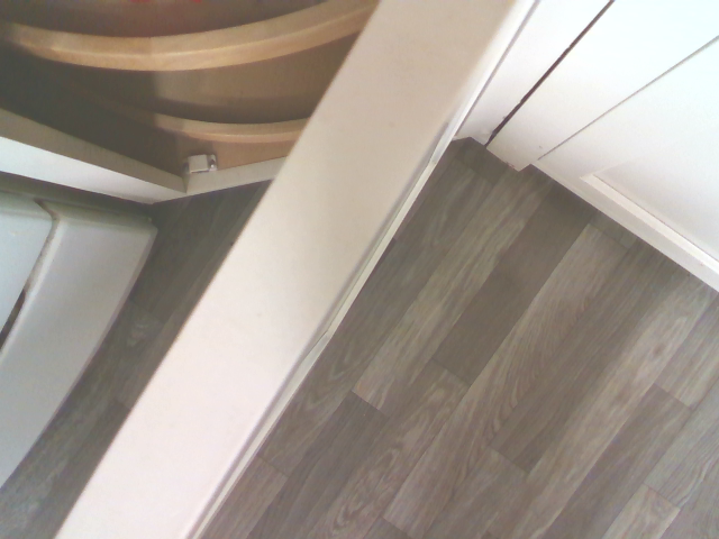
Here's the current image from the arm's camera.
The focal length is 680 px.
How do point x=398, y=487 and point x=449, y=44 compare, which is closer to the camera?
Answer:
Point x=449, y=44
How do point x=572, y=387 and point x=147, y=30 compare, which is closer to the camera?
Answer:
Point x=147, y=30
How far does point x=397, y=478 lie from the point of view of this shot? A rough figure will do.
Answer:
Roughly 937 mm
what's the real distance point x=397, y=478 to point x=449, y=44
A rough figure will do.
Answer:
Roughly 889 mm
